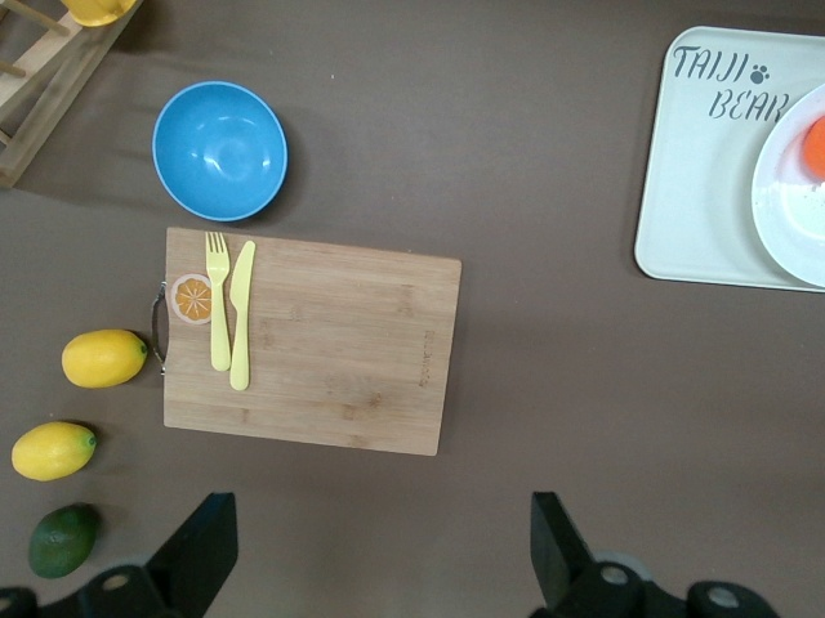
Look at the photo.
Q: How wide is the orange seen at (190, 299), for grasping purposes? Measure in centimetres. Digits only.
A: 4.8
